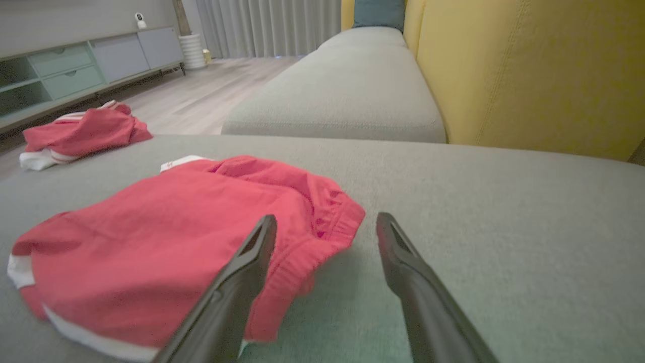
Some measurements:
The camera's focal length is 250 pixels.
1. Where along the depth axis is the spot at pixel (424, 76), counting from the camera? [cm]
93.9 centimeters
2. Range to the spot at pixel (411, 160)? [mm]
327 millimeters
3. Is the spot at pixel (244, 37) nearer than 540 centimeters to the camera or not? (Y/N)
Y
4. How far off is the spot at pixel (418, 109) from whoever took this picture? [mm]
578 millimeters
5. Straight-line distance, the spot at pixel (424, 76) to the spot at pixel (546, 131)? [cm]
63.0 centimeters
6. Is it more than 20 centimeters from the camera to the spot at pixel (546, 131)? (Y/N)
Y
